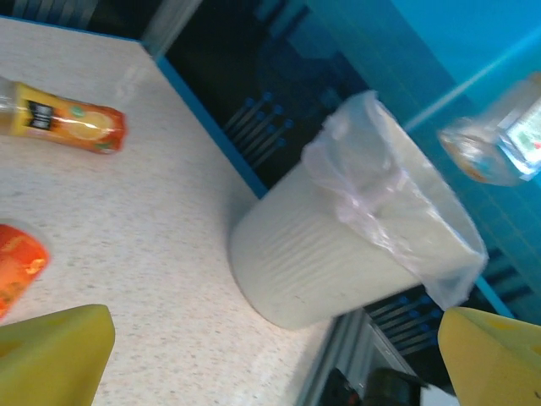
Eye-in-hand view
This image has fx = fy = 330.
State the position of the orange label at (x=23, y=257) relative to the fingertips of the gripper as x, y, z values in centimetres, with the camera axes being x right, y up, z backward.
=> (-20.7, -1.1, -17.7)
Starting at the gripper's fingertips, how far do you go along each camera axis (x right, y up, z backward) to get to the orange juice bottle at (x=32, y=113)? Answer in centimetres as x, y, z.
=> (-26.6, 13.3, -26.9)
